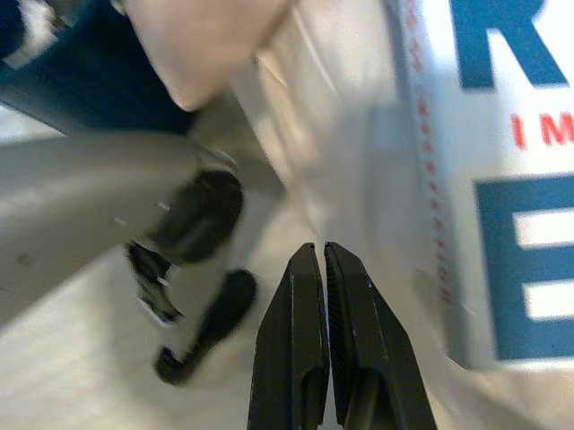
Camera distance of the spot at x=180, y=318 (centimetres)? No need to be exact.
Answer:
41 centimetres
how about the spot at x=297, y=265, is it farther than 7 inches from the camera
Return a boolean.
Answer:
False
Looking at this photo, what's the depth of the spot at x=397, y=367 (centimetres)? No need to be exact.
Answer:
7 centimetres
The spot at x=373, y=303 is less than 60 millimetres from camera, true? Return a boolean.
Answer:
False
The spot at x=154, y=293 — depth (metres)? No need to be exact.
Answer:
0.38 metres
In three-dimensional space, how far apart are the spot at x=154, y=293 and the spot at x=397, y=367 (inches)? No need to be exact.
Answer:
14 inches
